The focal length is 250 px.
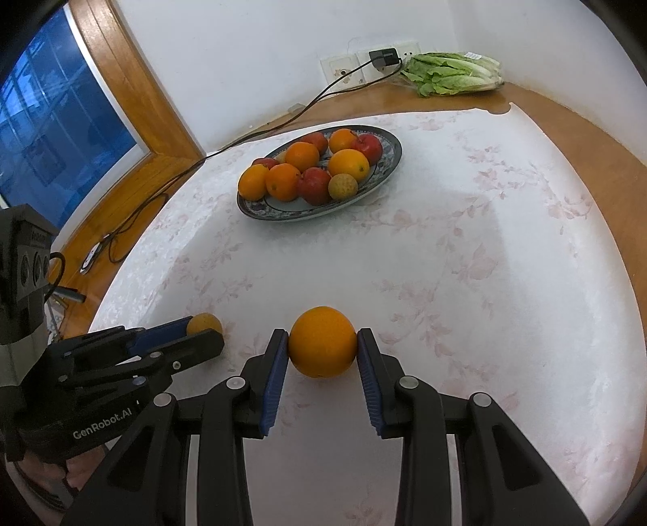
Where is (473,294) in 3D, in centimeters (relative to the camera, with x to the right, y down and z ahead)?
(8.7, 1.3, 12.6)

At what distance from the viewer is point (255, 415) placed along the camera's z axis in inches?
2.63

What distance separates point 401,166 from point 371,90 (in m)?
0.359

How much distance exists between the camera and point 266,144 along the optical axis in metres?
0.380

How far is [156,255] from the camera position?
27.7 centimetres

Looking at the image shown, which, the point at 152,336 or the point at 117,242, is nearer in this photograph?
the point at 152,336

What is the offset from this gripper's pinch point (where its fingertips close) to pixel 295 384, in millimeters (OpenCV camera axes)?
(-17, 27, 2)

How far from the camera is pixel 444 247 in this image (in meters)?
0.151

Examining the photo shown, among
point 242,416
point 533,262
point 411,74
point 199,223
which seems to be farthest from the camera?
point 411,74

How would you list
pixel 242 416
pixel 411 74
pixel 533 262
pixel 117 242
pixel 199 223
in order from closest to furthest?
pixel 242 416
pixel 533 262
pixel 199 223
pixel 411 74
pixel 117 242

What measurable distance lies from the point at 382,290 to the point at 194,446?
164 millimetres

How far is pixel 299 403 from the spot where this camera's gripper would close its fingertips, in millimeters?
39

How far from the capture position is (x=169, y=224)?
1.046 ft

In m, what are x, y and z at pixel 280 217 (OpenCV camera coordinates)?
(-0.036, -0.047, 0.207)

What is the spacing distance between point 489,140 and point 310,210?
21.4cm

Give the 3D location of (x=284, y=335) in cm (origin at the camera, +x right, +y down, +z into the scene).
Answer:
(-1.8, 2.9, 11.2)

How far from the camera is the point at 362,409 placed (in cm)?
11.2

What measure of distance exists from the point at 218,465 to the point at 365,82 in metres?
0.660

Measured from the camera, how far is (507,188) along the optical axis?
156 mm

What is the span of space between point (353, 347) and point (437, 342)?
4.8cm

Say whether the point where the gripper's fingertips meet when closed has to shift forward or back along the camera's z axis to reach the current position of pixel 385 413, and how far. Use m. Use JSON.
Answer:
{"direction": "back", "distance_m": 0.061}

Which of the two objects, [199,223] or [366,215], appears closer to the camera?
[366,215]

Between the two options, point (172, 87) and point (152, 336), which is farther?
point (172, 87)

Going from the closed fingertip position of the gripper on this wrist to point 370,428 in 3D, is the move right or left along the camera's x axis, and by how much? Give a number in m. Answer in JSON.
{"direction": "right", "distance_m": 0.022}

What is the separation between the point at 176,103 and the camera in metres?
0.374

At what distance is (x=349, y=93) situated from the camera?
451 millimetres

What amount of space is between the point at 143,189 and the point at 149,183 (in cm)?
2.2
